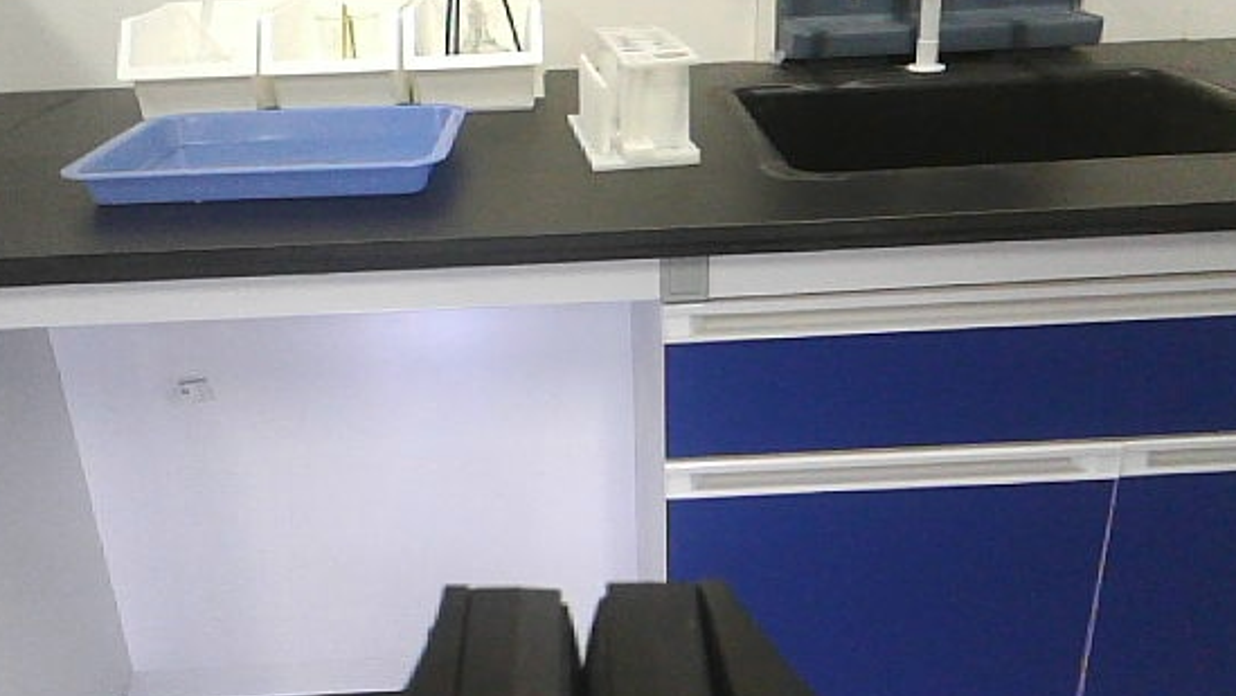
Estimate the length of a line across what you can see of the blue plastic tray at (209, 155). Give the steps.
Real span ≈ 33.2 cm
Endpoints: (74, 160), (450, 148)
Apparent span = √((450 − 74)² + (160 − 148)²) = 376 px
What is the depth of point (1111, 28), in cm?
153.1
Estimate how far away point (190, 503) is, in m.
1.359
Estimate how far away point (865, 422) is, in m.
0.944
